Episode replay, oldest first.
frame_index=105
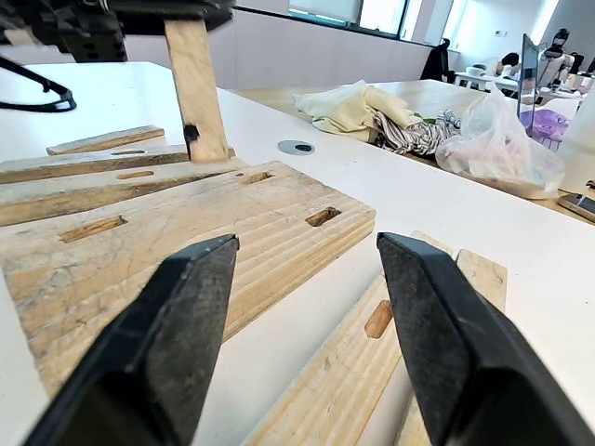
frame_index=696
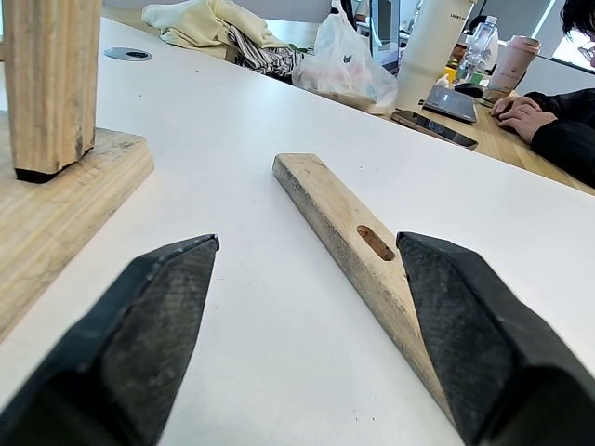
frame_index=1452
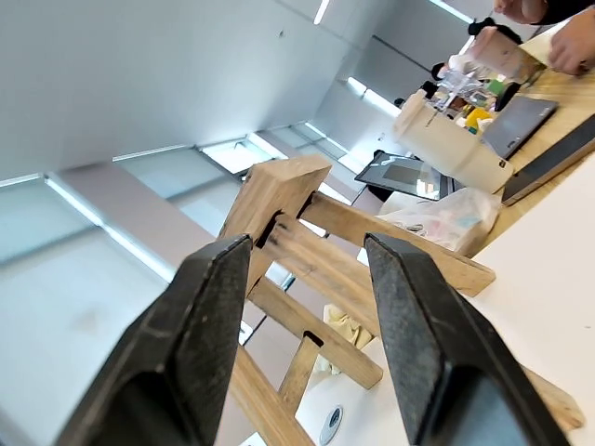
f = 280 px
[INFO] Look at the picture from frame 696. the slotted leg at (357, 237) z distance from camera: 17.7 centimeters
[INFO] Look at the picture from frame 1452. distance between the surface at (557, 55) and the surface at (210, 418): 70.8 centimeters
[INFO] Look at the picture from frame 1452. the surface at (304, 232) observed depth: 23.2 centimeters
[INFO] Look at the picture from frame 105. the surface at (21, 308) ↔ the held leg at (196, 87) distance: 15.6 centimeters
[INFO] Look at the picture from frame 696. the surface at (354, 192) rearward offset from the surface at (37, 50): 14.9 centimeters
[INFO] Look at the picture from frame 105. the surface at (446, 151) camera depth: 49.2 centimeters
